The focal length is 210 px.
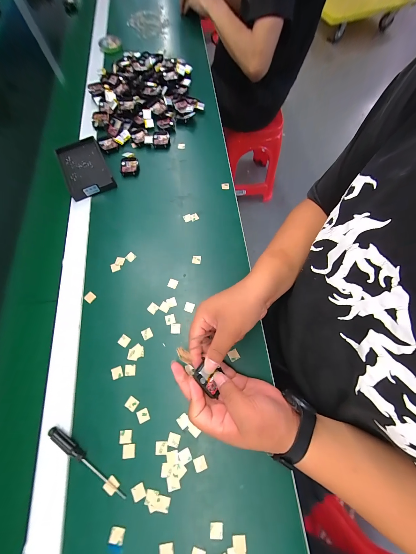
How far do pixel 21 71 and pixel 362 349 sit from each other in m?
1.77

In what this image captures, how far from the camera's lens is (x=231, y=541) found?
256mm

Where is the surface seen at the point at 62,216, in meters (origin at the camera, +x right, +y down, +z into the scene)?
(-0.335, -0.138, 0.479)

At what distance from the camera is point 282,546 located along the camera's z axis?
25.5 centimetres

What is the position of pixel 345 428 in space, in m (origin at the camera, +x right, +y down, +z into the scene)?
(0.169, 0.187, 0.257)

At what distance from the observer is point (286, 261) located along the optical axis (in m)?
0.30

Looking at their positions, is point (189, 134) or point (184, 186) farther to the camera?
point (189, 134)

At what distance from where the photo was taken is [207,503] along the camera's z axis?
268 millimetres

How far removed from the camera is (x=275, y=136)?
976mm

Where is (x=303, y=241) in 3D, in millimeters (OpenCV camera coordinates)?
(140, -52, 306)

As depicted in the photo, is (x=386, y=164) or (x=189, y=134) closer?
(x=386, y=164)

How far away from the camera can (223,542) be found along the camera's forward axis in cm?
25.6

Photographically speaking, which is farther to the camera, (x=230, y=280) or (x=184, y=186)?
(x=184, y=186)

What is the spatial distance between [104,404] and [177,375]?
0.12 m

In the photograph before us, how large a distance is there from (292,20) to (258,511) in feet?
3.39

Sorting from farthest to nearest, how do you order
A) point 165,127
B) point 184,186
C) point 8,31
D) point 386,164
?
point 8,31 → point 165,127 → point 184,186 → point 386,164

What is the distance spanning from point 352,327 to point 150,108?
608mm

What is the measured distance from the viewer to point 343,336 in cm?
26.3

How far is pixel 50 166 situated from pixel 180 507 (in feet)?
2.08

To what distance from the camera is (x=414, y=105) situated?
7.64 inches

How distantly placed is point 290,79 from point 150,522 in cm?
126.9

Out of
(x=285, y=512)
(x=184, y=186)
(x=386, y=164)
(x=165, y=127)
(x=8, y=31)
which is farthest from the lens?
(x=8, y=31)

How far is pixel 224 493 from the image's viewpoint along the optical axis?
10.71 inches
